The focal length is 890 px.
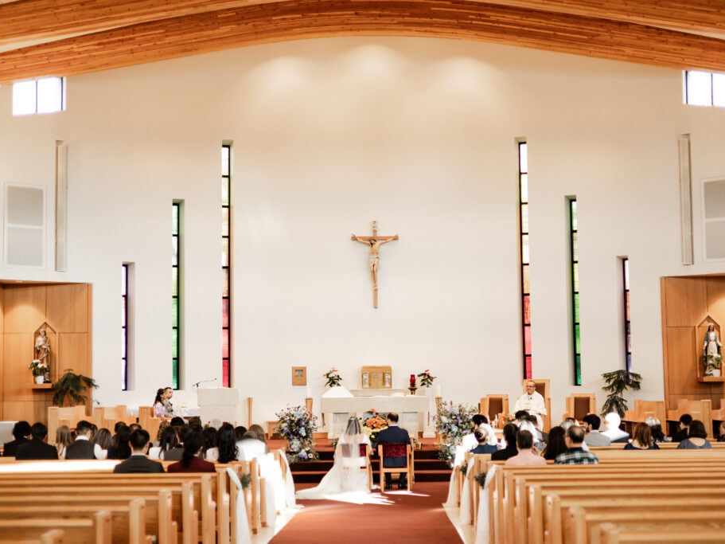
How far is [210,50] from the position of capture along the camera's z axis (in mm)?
14853

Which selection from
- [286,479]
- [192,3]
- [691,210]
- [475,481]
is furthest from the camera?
[691,210]

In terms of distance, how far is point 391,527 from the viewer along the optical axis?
25.2 feet

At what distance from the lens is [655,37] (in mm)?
13748

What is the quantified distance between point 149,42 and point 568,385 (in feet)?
29.2

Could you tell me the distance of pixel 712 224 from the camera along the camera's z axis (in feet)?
46.4

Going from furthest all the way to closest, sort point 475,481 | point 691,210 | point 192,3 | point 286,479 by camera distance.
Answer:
point 691,210, point 192,3, point 286,479, point 475,481

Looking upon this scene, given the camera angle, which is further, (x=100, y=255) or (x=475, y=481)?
(x=100, y=255)

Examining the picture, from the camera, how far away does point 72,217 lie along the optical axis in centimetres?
1467

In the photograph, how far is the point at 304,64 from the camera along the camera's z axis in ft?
52.2

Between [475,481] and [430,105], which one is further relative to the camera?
[430,105]

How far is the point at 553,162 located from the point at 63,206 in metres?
8.32

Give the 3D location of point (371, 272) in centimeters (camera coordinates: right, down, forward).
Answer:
(15, 0, 1574)

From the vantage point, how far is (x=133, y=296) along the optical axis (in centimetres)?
1523

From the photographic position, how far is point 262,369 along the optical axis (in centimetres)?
1549

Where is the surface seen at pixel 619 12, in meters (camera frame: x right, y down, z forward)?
(3.49, -3.52, 12.08)

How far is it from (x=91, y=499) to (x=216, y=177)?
38.6 ft

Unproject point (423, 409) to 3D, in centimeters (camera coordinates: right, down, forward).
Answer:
(91, 204, 1318)

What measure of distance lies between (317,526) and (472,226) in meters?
8.84

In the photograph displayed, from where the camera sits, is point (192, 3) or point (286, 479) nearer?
point (286, 479)

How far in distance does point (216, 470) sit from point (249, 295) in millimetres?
9293

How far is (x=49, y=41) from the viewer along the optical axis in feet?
45.1

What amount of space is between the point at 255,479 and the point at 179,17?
8771 millimetres
